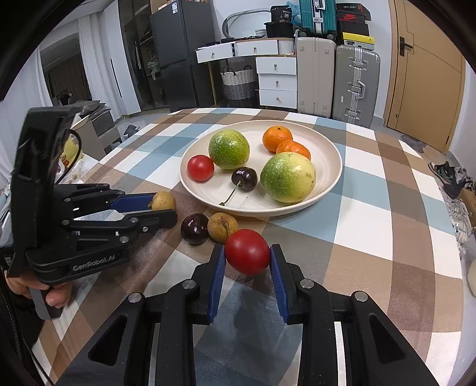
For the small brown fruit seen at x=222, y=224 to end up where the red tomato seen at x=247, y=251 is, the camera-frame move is 0.020 metres right, 0.013 metres down and 0.037 metres back.
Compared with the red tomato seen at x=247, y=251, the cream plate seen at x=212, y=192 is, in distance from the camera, farther.
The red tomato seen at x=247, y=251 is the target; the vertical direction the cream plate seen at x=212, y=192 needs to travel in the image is down.
